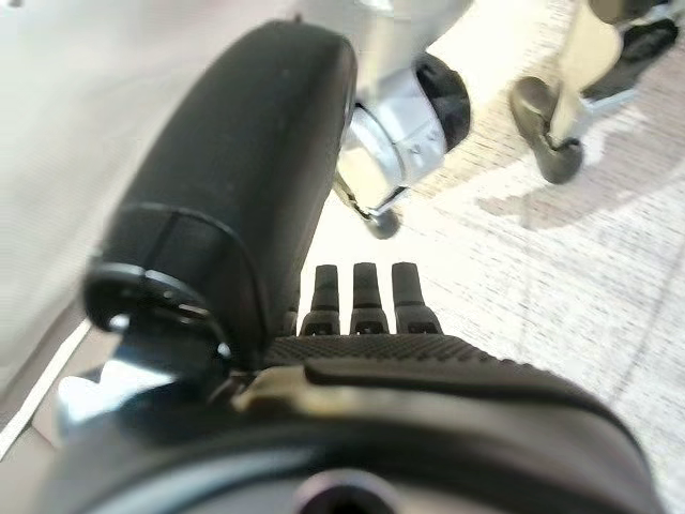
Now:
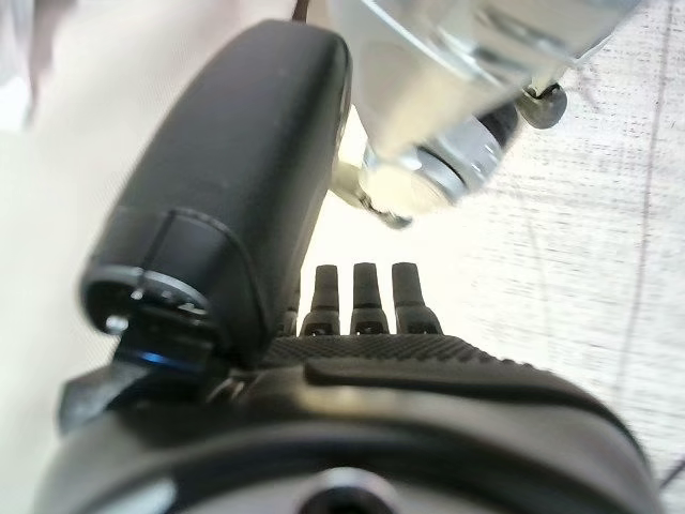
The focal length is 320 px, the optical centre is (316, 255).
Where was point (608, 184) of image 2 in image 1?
[604, 258]
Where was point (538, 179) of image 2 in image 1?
[532, 231]
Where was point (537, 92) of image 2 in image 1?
[555, 143]
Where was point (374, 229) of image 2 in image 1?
[355, 233]
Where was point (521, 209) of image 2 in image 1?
[505, 256]
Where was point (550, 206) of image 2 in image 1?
[536, 262]
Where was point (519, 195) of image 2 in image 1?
[508, 242]
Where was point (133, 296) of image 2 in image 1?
on the gripper
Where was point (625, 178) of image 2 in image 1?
[624, 257]
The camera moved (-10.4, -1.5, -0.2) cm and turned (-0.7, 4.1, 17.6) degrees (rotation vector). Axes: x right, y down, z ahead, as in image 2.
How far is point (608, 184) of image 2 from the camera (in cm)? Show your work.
Same point in image 1: (604, 258)
Lens distortion: small
With the camera's turn undone = (604, 258) rotated by (0.7, -4.1, -17.6) degrees = (554, 175)
Shift in x = 554 − 608 = -54 px
Pixels from centre = 554 − 316 = 238 px
Depth = (focal length × move right − pixels from centre × move ahead) / shift = (320 × (-10.4) − 238 × (-0.2)) / (-54) = (-3328 − (-47.6)) / (-54) = -3280.4 / (-54) = 60.7 cm
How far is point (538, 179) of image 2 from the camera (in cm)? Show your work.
Same point in image 1: (532, 231)
Lens distortion: small
With the camera's turn undone = (532, 231) rotated by (0.7, -4.1, -17.6) degrees = (484, 170)
Shift in x = 484 − 538 = -54 px
Pixels from centre = 484 − 316 = 168 px
Depth = (focal length × move right − pixels from centre × move ahead) / shift = (320 × (-10.4) − 168 × (-0.2)) / (-54) = (-3328 − (-33.6)) / (-54) = -3294.4 / (-54) = 61.0 cm
